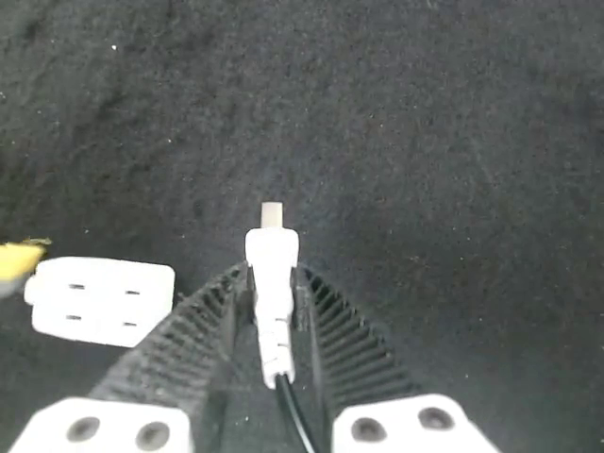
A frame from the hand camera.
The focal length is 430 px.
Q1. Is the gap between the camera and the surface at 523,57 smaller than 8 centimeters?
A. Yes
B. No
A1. B. No

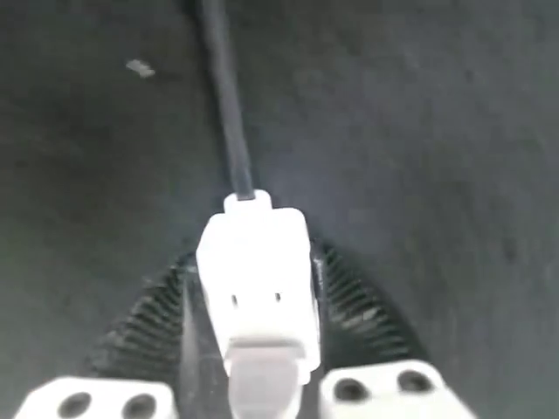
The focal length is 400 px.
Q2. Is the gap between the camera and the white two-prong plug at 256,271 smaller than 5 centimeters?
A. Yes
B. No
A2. B. No

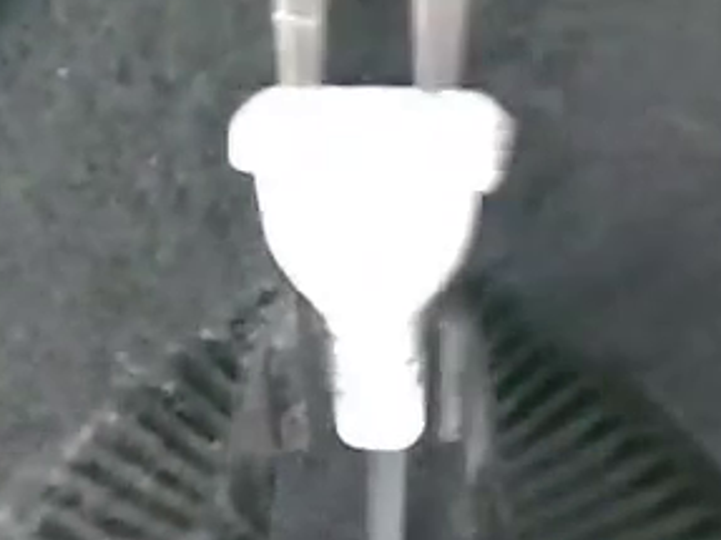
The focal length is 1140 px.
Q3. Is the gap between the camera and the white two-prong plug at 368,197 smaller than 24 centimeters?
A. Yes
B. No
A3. A. Yes

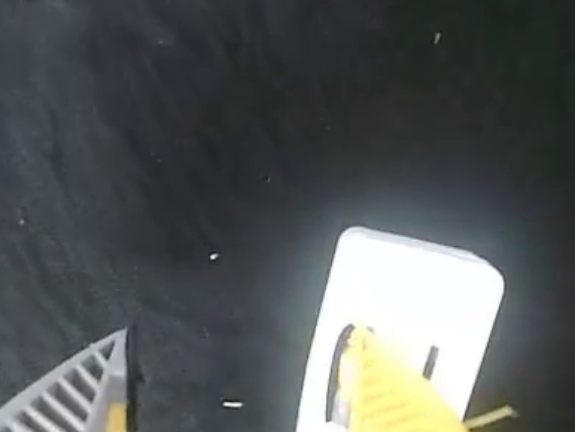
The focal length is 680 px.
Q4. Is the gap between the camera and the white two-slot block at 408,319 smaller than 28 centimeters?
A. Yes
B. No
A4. A. Yes

